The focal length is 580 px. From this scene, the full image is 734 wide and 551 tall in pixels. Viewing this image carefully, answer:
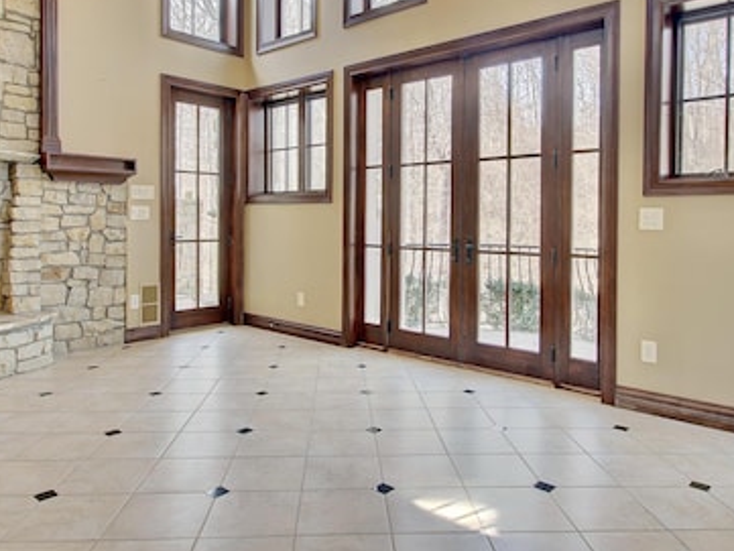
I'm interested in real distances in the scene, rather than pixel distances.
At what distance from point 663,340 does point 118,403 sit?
3.50 m

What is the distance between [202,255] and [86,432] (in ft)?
9.73

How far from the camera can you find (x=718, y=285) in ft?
11.1

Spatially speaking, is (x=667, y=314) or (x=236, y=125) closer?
(x=667, y=314)

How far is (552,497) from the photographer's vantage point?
8.68ft

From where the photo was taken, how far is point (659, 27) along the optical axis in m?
3.44

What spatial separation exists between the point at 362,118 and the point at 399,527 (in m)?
3.83

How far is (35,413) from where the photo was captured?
3668 mm

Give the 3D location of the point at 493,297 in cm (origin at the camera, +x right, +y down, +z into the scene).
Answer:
(99, 16, 458)

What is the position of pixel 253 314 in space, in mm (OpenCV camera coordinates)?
(-1233, 395, 6288)

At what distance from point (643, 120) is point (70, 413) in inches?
158

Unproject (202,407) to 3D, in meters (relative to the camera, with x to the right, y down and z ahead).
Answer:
(-1.06, 0.83, 3.78)

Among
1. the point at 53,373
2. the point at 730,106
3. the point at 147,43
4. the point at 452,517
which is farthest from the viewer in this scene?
the point at 147,43

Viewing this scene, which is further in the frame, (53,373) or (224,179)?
(224,179)

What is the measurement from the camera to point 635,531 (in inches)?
93.6

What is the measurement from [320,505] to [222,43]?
505 cm

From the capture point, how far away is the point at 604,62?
373 cm

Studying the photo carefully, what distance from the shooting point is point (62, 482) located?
277 cm

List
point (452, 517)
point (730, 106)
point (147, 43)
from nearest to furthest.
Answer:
point (452, 517) → point (730, 106) → point (147, 43)

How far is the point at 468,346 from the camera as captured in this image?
4.77m

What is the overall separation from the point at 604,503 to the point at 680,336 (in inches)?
56.4

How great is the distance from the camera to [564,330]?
4177 millimetres

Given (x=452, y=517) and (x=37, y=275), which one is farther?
(x=37, y=275)
